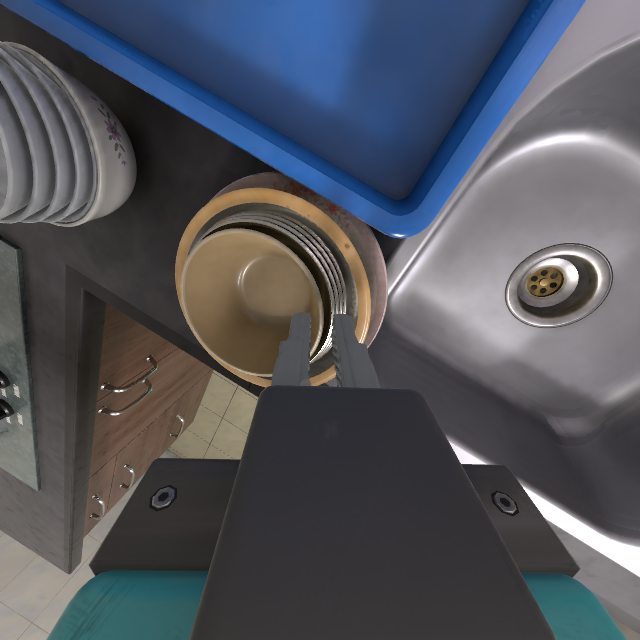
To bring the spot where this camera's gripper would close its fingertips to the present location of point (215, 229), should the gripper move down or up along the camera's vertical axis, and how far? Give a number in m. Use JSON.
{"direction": "up", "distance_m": 0.065}

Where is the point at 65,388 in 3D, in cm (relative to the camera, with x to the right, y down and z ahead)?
(-45.8, 12.3, 47.6)

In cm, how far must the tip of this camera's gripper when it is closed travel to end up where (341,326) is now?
2.4

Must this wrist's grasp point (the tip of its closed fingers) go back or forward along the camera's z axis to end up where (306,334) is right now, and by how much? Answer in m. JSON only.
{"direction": "back", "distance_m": 0.031}

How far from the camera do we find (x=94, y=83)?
0.252 meters

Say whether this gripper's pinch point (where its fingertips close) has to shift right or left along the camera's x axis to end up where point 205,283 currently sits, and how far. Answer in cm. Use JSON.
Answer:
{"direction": "left", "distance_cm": 9.1}

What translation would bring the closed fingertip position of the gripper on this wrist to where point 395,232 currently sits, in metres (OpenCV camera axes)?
(0.049, -0.061, 0.005)

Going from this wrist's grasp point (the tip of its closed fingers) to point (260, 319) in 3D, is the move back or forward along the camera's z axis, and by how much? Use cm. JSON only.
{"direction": "forward", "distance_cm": 7.4}

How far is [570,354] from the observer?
0.383 m

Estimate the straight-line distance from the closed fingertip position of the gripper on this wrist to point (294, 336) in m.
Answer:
0.038

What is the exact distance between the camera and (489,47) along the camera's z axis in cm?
17.4

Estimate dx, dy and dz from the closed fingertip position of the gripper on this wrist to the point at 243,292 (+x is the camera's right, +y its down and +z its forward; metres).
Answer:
(-0.069, -0.028, 0.069)

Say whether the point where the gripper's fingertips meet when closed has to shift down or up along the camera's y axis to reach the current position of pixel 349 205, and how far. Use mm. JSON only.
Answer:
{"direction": "up", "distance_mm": 79}

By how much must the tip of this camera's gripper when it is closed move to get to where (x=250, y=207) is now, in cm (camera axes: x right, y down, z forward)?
(-5.2, -8.6, 2.5)

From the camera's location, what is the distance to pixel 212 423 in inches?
67.40

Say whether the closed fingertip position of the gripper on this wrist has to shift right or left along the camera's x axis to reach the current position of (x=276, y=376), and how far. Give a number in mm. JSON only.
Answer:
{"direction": "left", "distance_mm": 18}

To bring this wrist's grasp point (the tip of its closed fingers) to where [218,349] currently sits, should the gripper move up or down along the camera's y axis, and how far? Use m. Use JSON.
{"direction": "down", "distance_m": 0.021}

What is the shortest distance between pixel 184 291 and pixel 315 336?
104 millimetres

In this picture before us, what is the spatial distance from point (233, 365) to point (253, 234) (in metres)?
0.106

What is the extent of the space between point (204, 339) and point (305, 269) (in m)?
0.107
